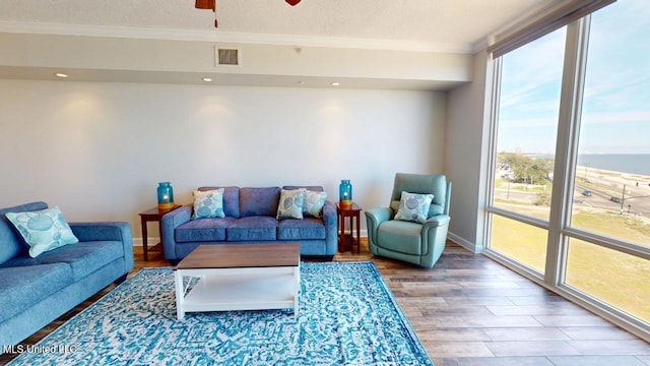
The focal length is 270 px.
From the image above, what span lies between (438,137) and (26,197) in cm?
609

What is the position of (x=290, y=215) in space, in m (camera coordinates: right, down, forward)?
(-0.44, 0.42, 3.46)

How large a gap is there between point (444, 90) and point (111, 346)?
4801 mm

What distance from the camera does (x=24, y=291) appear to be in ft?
5.79

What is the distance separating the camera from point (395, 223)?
331 cm

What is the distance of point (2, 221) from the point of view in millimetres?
2254

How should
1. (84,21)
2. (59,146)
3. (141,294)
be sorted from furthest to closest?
1. (59,146)
2. (84,21)
3. (141,294)

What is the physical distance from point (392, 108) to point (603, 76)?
2.31 metres

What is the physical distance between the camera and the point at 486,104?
3424 millimetres

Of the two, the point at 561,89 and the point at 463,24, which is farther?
the point at 463,24

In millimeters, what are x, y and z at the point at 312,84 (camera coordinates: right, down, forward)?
(-182, -1409, 3814)

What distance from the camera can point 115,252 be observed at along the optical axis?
2574 millimetres

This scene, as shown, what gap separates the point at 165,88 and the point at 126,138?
90 cm

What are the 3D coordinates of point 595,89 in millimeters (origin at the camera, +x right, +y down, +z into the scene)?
(2344, -805, 2299)

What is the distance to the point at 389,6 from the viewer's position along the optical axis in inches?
105

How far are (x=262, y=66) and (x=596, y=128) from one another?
11.3 feet

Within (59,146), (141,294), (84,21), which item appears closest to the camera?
(141,294)

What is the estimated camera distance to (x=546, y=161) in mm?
2752

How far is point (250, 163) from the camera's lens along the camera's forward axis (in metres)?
4.02

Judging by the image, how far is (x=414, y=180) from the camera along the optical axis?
3.67 m

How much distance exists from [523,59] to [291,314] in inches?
144

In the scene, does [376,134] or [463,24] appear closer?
[463,24]

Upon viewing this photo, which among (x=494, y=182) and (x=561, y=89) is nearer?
(x=561, y=89)
